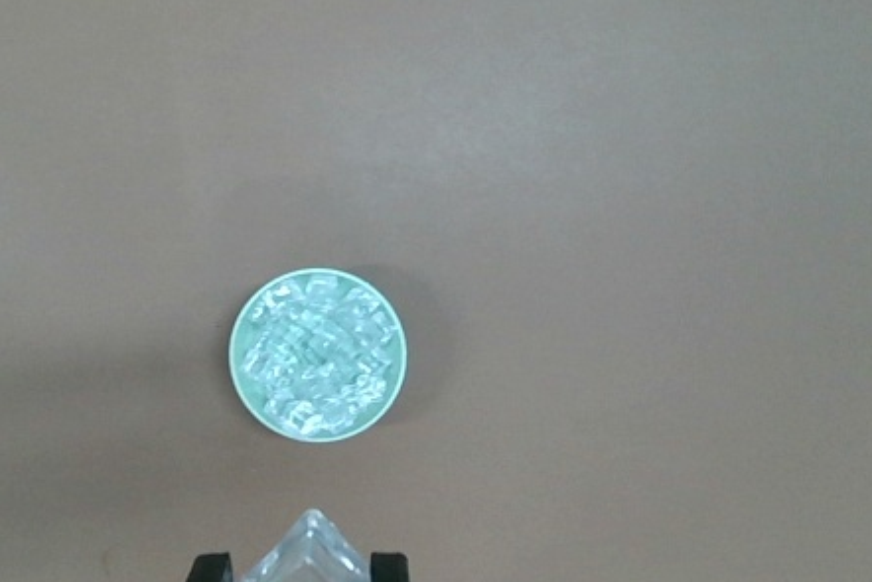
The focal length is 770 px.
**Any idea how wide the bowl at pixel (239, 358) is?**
Approximately 137 mm

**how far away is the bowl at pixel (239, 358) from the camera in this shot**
Approximately 593 mm

